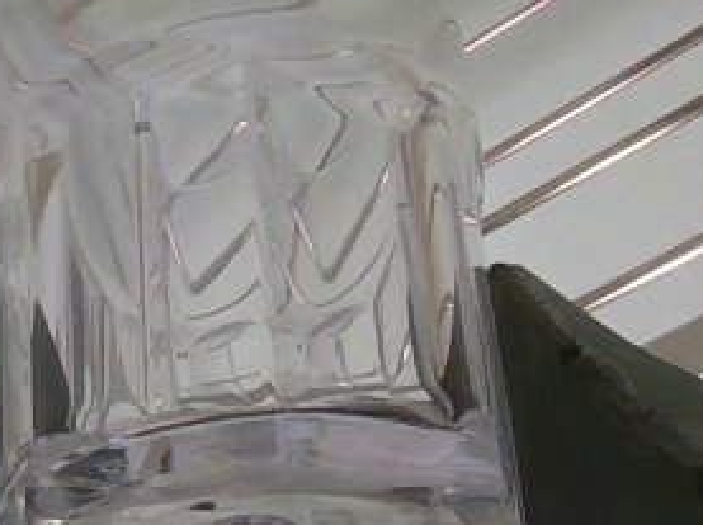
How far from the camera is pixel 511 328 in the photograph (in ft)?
0.462

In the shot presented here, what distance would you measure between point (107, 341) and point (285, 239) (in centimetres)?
2.2

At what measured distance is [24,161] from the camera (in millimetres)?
110

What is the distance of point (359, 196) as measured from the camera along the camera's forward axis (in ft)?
0.369

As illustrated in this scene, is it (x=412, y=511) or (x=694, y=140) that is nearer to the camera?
(x=412, y=511)

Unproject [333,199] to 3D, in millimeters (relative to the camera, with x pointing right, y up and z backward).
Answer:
(-2, 7, -111)

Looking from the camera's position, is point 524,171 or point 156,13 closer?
point 156,13

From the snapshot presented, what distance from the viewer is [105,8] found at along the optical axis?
0.368 ft

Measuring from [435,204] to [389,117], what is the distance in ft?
0.037

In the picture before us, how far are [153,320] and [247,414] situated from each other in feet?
0.046

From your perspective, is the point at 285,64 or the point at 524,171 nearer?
the point at 285,64

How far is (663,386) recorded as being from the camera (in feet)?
0.331

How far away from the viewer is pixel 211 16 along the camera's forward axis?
11.2cm

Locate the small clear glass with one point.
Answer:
[227, 313]

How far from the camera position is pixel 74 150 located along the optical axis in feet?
0.357

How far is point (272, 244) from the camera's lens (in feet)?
0.351

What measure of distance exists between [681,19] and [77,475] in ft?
0.702

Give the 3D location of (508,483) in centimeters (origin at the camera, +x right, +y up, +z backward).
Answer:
(1.7, -2.4, -11.5)
